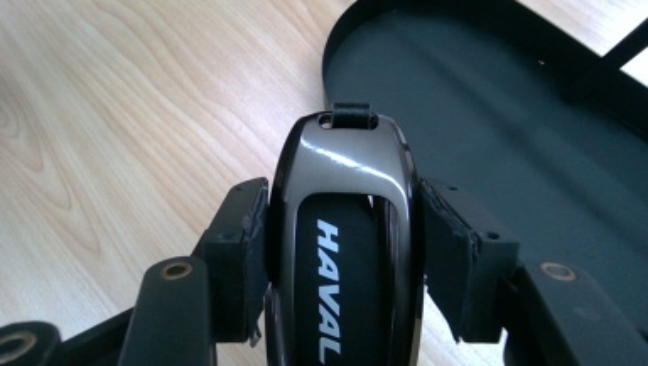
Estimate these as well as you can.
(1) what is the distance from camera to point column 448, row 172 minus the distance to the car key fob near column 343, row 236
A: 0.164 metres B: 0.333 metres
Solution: A
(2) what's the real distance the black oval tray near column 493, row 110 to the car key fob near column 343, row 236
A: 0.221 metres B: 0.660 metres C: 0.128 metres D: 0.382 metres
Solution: A
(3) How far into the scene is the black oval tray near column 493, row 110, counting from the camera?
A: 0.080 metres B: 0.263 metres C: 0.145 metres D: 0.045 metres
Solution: B
